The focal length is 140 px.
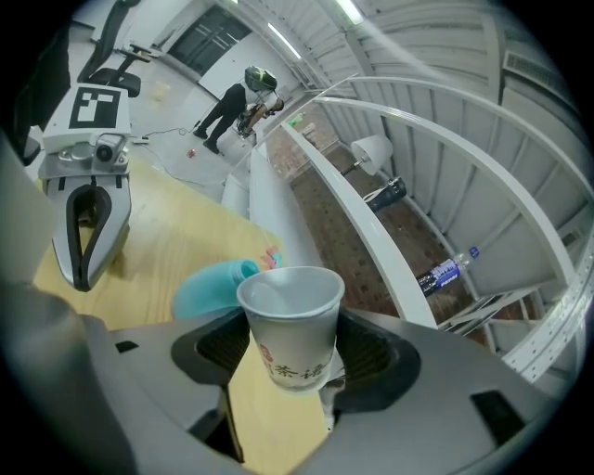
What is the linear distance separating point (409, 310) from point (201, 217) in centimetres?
46.0

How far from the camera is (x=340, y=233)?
108.6cm

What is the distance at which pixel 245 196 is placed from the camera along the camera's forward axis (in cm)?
152.0

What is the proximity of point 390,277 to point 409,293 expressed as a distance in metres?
0.050

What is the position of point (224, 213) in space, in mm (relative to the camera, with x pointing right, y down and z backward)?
(-178, -65, -336)

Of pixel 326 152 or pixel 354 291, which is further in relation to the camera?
pixel 326 152

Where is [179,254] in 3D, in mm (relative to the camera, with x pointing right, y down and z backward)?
(-189, 26, -195)

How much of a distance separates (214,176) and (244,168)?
860 mm

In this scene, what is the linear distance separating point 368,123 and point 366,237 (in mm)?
818

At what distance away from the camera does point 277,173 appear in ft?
4.940

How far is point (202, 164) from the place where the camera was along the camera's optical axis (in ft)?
5.051

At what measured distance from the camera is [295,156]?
2.030m

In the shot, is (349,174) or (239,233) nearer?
(239,233)

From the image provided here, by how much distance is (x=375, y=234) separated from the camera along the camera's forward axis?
30.3cm

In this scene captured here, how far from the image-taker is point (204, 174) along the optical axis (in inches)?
58.39

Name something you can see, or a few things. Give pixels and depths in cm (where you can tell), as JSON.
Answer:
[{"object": "water bottle", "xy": [446, 271]}, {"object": "container", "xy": [209, 288], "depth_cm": 11.6}, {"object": "person", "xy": [232, 111]}, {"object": "cup", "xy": [288, 306]}]

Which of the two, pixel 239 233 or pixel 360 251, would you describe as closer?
pixel 239 233

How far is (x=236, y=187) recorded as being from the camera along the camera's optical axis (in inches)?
56.94
